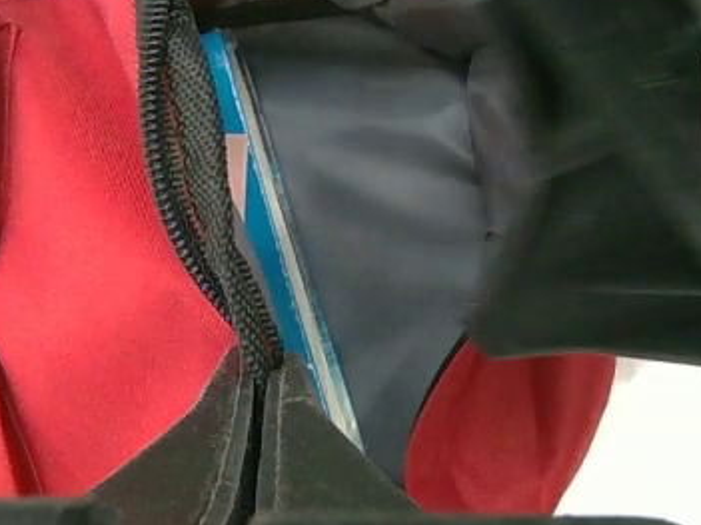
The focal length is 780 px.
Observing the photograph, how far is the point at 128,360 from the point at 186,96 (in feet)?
0.256

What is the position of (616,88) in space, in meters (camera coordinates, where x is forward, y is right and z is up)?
(0.122, 0.040, 0.026)

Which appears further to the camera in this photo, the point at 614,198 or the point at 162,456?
the point at 614,198

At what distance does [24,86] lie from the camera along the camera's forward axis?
0.736 feet

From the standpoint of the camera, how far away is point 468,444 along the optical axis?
0.300 meters

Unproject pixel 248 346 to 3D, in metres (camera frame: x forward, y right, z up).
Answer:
(0.130, -0.017, -0.014)

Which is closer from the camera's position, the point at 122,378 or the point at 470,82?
the point at 122,378

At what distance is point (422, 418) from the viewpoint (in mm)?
280

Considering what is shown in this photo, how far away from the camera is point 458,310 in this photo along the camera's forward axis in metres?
0.355

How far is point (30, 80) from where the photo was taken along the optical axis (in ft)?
0.736

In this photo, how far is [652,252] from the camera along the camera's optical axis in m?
0.159

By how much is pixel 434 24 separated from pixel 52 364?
22.7 cm

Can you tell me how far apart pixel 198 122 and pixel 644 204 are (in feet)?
0.280

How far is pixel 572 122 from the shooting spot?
137 millimetres

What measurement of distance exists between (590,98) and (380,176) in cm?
24.3

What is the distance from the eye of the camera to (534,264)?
0.175 metres

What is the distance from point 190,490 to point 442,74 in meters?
0.312

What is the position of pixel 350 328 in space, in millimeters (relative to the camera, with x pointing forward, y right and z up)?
(370, -1, -31)

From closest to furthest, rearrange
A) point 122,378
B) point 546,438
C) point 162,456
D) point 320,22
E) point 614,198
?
point 162,456 < point 614,198 < point 122,378 < point 546,438 < point 320,22

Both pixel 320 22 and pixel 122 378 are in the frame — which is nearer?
pixel 122 378

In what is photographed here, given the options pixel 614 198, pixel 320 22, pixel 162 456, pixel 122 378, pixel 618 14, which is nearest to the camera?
pixel 162 456

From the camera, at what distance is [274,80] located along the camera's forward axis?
0.386 metres

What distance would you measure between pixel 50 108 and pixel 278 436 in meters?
0.158
